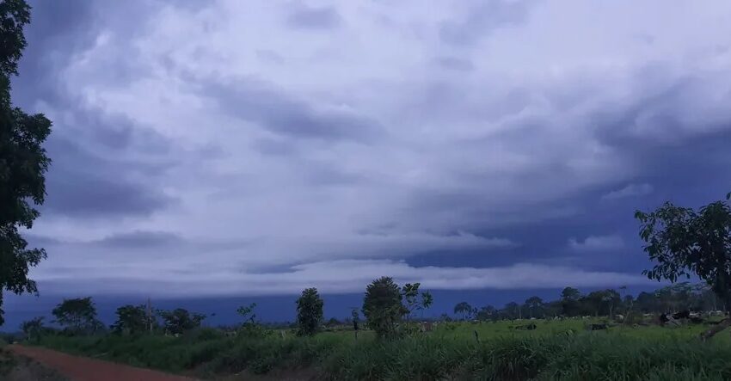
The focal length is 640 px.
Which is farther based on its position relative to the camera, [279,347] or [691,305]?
[691,305]

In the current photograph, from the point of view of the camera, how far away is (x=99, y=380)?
23.0 meters

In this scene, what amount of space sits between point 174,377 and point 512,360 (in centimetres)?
1425

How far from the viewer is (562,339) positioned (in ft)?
39.3

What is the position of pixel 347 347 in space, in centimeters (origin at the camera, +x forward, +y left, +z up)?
(1814, 52, -442)

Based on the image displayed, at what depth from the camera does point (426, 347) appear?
15.0 meters

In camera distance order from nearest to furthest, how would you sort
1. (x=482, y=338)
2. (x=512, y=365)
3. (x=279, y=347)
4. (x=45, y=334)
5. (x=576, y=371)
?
(x=576, y=371), (x=512, y=365), (x=482, y=338), (x=279, y=347), (x=45, y=334)

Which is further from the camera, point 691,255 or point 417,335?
point 417,335

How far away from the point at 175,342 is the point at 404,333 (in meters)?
18.4

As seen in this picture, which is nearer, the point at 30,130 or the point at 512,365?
the point at 512,365

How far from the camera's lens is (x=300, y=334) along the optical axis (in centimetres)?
2758

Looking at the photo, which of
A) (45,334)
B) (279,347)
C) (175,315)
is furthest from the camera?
(45,334)

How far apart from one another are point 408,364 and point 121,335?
32.3 m

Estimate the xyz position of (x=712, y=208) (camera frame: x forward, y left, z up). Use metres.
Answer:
(10.95, -5.92, -0.31)

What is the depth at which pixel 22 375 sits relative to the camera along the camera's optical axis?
2512 centimetres

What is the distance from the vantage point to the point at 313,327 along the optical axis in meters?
28.3

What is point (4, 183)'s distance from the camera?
14750mm

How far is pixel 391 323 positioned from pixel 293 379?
12.1ft

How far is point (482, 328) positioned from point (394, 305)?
12.4 metres

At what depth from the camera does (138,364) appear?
3055cm

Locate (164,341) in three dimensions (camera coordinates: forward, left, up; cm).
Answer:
(3325, 1039, -783)

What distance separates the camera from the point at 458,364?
13688mm

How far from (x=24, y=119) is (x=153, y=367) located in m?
16.6
